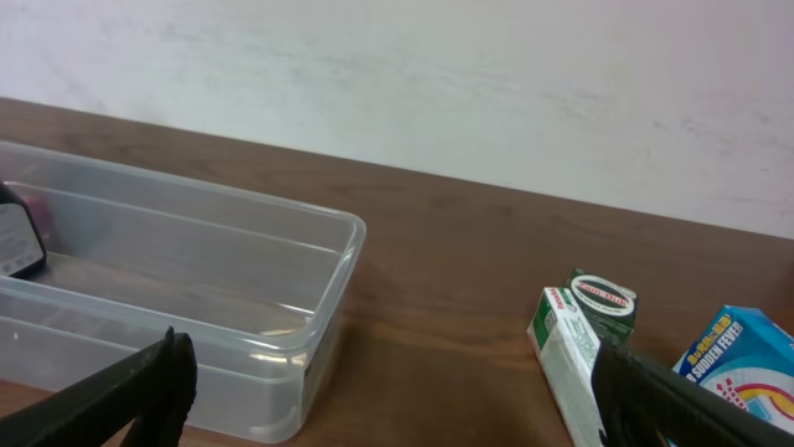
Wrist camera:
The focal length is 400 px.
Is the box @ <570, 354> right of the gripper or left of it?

Right.

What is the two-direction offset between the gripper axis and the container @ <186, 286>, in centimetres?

Left: 17.6 cm and down: 11.9 cm.

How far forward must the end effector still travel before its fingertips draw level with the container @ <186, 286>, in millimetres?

213 mm.

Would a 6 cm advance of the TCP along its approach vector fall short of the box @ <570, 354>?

Yes.

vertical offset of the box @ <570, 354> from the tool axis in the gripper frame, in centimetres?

Down: 12.6 cm.

